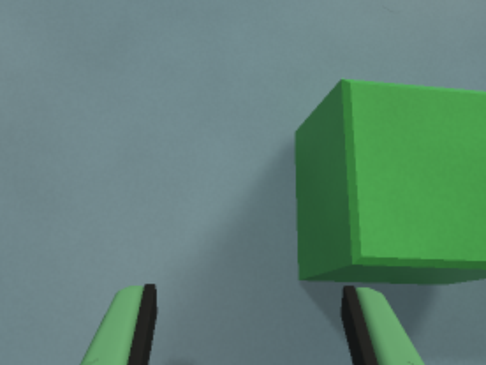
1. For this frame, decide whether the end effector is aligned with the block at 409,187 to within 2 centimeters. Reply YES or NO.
NO
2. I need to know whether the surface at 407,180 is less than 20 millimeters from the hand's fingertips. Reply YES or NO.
NO
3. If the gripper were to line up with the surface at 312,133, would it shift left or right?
Confirmed: right.
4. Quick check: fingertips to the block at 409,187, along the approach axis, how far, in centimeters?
Estimated 1.1 centimeters.
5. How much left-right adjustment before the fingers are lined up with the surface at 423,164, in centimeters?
Approximately 3.1 centimeters right.
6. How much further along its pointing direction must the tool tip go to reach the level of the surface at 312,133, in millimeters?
Approximately 35 millimeters.
